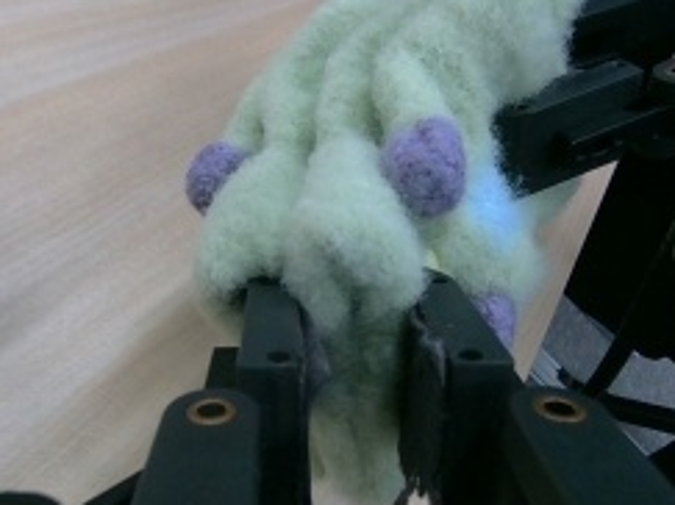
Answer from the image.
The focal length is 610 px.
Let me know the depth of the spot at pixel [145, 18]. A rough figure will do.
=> 23cm
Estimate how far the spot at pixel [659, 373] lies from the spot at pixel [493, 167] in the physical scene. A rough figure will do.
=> 172cm
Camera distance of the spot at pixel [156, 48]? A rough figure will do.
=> 23cm
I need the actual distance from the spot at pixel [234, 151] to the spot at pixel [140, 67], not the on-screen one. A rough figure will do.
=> 13cm
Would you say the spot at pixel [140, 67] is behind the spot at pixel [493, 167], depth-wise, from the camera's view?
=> yes
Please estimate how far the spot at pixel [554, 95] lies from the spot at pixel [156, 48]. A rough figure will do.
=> 16cm
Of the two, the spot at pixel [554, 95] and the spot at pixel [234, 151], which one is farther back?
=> the spot at pixel [554, 95]
